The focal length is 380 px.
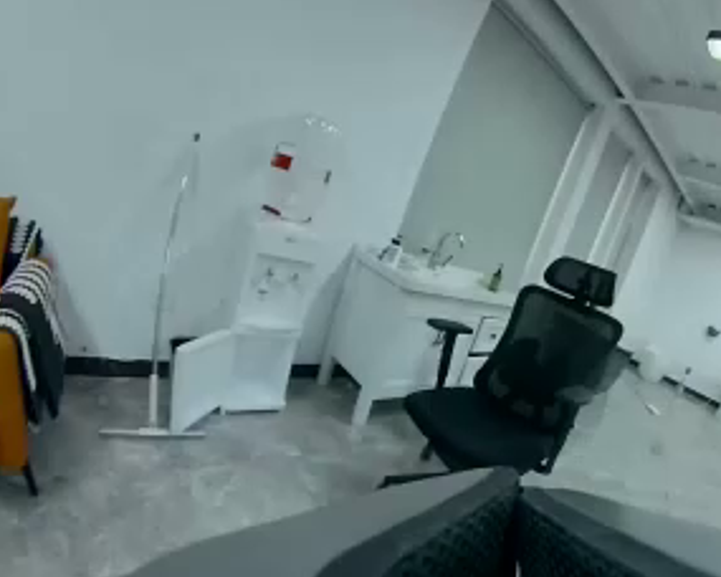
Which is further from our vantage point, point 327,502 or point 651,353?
point 651,353

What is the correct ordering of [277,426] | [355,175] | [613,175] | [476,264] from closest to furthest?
1. [277,426]
2. [355,175]
3. [476,264]
4. [613,175]

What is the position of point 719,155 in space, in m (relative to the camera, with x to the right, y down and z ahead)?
(3.691, -1.567, 2.770)

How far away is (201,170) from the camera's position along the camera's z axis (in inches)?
65.27

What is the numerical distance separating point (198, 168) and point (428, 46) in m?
1.27

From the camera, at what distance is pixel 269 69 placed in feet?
5.30

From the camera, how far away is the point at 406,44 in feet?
5.94

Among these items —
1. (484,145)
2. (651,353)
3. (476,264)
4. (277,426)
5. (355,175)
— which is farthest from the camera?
(651,353)

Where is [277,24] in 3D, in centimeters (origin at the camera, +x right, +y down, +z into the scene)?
(-42.6, -110.3, 154.7)

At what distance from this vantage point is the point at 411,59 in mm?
1854

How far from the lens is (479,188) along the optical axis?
257.3cm

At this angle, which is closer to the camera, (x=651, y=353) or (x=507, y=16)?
(x=507, y=16)

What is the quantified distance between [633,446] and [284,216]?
2840mm

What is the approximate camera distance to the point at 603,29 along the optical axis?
2.09 meters

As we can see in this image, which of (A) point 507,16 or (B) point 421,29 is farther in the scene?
(A) point 507,16

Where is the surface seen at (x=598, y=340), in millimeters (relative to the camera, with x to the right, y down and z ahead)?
(963, 219, 1357)

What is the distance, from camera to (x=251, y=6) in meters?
1.47

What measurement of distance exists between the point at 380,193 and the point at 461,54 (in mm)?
925

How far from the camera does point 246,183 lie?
1.76m

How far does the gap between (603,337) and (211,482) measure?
1.61m

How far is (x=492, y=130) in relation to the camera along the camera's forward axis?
2.44 metres

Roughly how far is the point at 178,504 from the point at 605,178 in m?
4.04

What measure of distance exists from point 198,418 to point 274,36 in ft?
5.20
